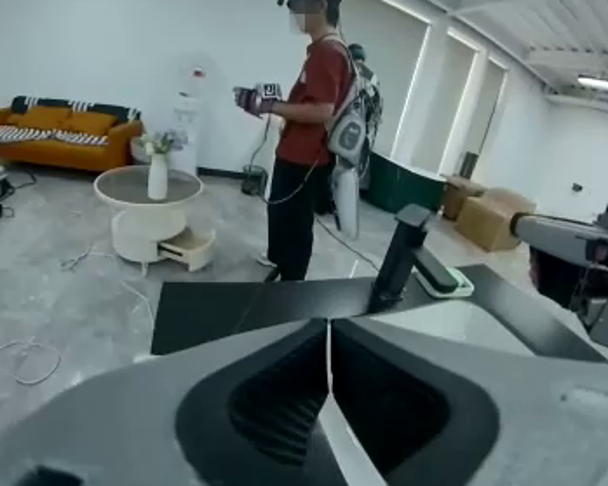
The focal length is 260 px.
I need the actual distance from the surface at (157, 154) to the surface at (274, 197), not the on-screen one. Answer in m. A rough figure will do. Around 0.6 meters, point to point.
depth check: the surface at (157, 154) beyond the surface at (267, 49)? No
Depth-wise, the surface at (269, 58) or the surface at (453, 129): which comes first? The surface at (269, 58) is the nearer one.
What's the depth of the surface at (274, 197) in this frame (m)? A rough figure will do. 1.2 meters, roughly.
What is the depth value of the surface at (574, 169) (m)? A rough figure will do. About 3.3 meters from the camera.
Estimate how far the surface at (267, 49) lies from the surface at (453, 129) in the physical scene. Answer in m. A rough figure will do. The distance is about 3.1 meters.
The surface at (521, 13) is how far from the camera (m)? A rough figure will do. I'd estimate 1.8 meters.
